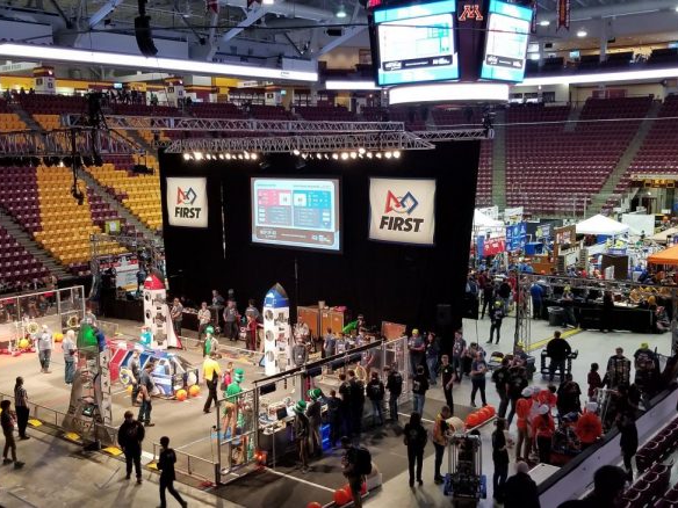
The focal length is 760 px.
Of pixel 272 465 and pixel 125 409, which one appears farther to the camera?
pixel 125 409

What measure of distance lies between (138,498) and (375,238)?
8.84 metres

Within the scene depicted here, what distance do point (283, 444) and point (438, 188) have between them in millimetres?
6768

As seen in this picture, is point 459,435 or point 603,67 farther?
point 603,67

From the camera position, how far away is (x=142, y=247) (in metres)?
25.7

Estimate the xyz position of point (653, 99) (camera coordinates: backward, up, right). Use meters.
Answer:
(-41.35, 8.14, 16.44)

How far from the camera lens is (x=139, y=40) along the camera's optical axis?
42.8 feet

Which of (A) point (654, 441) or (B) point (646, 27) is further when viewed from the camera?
(B) point (646, 27)

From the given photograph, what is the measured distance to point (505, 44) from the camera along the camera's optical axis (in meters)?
18.7

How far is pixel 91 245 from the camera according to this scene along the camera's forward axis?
26.9 m

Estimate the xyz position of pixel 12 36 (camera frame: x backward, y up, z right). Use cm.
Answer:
(-2749, 804, -1206)

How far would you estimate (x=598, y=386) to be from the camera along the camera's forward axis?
1329 centimetres

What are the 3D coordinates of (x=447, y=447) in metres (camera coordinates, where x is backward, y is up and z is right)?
(-11.49, -2.87, 1.60)

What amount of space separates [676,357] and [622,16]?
102ft

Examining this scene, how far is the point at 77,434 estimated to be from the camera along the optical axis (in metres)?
13.0

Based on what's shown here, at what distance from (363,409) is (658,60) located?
29050mm

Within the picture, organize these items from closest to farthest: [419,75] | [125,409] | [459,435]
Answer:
[459,435] → [125,409] → [419,75]

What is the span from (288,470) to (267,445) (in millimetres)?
525

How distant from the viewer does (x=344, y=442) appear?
10050 mm

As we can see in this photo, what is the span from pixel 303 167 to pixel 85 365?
7.89 metres

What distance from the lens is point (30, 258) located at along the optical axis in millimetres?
24882

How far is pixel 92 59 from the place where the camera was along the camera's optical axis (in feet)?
92.4

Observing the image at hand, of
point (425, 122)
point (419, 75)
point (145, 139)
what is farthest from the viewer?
point (425, 122)
